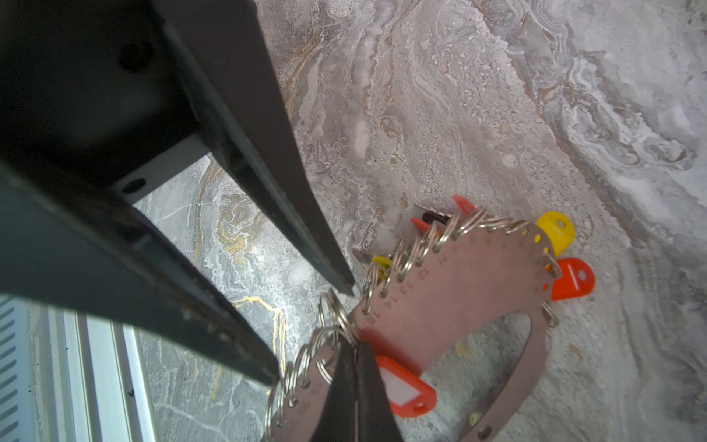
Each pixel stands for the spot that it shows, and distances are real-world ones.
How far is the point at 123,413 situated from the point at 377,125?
0.917ft

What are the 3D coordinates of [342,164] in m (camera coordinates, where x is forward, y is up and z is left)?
(0.205, 0.039, 0.011)

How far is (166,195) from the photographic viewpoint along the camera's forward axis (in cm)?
22.5

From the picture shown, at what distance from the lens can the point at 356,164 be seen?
0.666 feet

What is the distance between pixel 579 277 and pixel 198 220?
0.278 m

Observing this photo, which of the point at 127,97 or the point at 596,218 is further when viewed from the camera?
the point at 596,218

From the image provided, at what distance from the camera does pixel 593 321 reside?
0.489 feet

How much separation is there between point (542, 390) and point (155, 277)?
0.195 metres

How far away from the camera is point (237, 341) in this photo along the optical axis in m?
0.063

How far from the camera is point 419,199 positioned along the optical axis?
0.612ft

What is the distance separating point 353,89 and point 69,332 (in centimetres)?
30.5

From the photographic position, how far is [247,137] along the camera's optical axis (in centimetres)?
5.9

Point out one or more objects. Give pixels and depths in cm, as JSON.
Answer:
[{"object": "red-tagged key", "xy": [406, 390], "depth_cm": 10.9}]

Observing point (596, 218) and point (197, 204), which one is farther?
point (197, 204)

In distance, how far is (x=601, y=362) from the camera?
5.64 inches

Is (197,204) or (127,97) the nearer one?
(127,97)

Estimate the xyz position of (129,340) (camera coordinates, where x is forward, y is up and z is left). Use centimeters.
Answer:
(19.4, -9.2, 17.7)

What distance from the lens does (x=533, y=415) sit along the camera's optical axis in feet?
0.465
